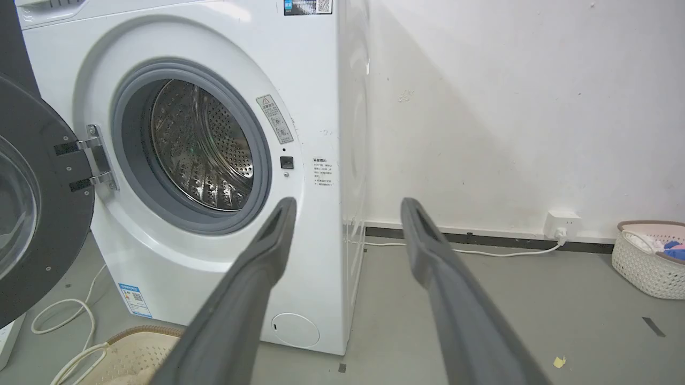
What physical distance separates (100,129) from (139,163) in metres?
0.093

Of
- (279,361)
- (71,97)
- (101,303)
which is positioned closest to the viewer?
(71,97)

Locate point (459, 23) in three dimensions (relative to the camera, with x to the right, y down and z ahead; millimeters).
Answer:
(341, -482, 746)

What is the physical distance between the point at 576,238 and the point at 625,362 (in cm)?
44.2

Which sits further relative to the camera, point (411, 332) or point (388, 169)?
point (388, 169)

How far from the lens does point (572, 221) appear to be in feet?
2.834

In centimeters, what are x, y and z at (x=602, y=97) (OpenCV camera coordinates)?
(76.9, -27.4, 73.9)

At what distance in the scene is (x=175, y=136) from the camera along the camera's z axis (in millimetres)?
618

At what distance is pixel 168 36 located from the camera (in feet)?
1.332

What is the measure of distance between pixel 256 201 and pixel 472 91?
2.382 ft

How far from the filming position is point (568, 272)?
837mm

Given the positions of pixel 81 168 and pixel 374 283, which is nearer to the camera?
pixel 81 168

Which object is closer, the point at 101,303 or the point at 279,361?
the point at 279,361

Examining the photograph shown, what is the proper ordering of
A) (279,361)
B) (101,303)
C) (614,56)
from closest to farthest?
(279,361)
(614,56)
(101,303)

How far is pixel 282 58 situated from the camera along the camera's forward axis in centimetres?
36.8

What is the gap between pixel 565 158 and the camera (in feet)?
2.707

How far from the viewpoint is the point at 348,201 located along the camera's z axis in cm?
49.1

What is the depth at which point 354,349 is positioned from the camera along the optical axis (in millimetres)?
639

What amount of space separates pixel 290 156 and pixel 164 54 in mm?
264

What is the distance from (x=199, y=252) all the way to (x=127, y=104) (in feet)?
1.058

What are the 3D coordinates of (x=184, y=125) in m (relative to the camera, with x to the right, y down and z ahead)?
(-0.370, -0.152, 0.615)

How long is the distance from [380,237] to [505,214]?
46.2 centimetres

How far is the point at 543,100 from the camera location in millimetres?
776
